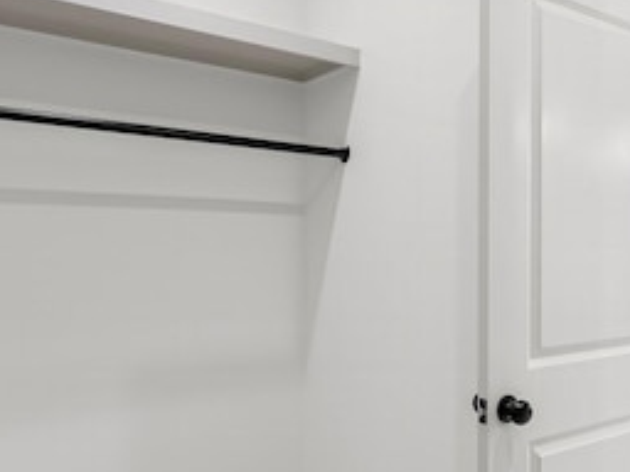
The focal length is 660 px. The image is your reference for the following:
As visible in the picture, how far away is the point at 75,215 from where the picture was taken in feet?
7.79

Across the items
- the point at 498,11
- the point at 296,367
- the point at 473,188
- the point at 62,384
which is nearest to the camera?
the point at 498,11

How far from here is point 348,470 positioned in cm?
244

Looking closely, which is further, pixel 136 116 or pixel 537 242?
pixel 136 116

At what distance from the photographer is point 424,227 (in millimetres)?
2097

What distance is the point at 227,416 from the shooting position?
261 cm

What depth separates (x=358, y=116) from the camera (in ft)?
8.02

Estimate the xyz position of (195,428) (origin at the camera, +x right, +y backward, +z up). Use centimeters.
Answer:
(-42, -255, -73)

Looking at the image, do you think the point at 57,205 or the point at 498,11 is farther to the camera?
the point at 57,205

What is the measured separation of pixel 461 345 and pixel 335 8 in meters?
1.43

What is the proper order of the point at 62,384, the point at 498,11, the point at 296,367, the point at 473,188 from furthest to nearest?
the point at 296,367, the point at 62,384, the point at 473,188, the point at 498,11

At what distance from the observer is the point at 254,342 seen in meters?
2.68

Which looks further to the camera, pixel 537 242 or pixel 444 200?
pixel 444 200

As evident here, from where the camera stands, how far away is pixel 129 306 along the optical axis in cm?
245

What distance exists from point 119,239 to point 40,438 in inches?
27.4

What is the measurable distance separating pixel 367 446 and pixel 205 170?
1.19 m

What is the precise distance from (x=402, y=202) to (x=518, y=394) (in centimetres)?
88

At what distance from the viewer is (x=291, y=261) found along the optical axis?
2.77m

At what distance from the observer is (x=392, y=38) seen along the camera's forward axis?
225 centimetres

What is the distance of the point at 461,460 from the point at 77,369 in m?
1.32

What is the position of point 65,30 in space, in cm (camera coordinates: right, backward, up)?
(-77, -229, 65)

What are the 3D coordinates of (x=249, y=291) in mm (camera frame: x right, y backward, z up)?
(-232, -2670, -222)

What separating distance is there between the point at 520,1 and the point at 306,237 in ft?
4.82
